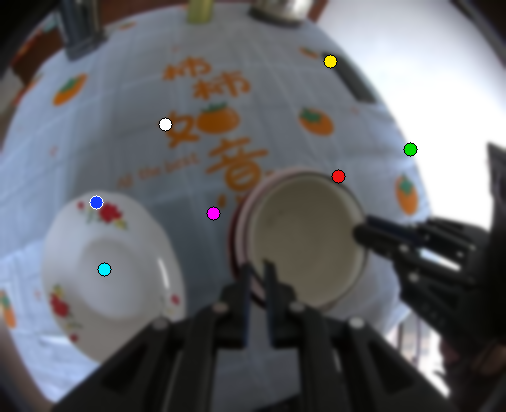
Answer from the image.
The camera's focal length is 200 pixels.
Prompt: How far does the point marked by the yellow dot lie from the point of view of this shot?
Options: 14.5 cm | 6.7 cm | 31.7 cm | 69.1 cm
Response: 31.7 cm

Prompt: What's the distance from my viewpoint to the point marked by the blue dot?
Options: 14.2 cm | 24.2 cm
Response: 14.2 cm

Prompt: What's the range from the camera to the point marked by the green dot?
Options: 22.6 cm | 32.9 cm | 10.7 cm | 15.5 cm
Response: 32.9 cm

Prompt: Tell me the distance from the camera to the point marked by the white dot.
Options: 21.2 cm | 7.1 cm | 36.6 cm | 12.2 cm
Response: 21.2 cm

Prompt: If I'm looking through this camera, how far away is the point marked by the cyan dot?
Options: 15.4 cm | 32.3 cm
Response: 15.4 cm

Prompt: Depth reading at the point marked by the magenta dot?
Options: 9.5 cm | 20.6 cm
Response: 20.6 cm

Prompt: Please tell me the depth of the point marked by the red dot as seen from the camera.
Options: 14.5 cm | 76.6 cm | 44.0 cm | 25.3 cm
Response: 25.3 cm

